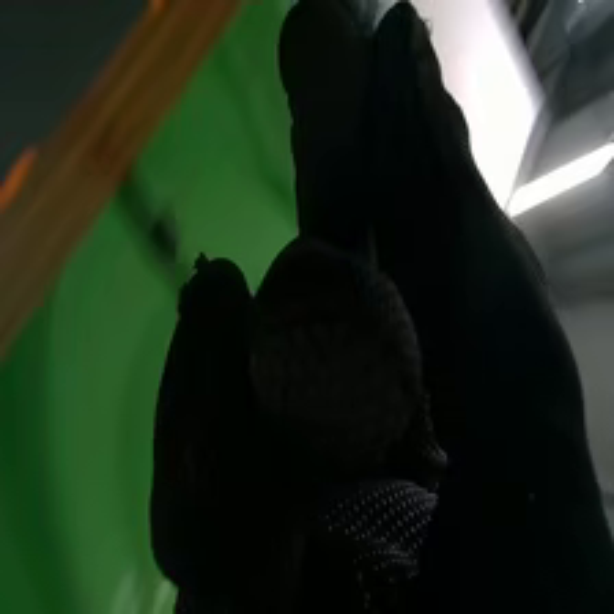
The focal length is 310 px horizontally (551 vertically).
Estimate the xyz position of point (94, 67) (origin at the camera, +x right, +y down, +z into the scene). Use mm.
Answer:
(-172, -107, 245)

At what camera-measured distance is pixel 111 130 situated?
30.4 centimetres

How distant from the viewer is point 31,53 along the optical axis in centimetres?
19.4

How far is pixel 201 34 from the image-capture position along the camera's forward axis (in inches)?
14.72

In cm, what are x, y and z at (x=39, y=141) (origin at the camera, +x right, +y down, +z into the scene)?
(-20.5, -7.0, 23.2)

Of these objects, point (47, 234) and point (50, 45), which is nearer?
point (50, 45)

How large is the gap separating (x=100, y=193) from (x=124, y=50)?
0.116 metres

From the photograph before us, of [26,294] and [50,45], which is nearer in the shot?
[50,45]

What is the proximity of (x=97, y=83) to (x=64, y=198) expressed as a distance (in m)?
0.080

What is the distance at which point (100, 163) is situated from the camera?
31.5 cm

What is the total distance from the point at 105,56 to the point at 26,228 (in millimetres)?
111

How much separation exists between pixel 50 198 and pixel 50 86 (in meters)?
0.079

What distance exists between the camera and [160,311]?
1.114 metres

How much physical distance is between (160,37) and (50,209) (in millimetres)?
136

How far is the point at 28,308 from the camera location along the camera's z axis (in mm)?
325

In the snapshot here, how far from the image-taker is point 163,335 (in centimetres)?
111.8

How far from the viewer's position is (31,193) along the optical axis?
0.249 m

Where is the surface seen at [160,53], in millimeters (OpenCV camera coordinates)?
(-155, -146, 317)

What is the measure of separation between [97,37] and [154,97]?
0.116 metres

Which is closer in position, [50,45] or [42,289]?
[50,45]

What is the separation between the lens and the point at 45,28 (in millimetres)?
193
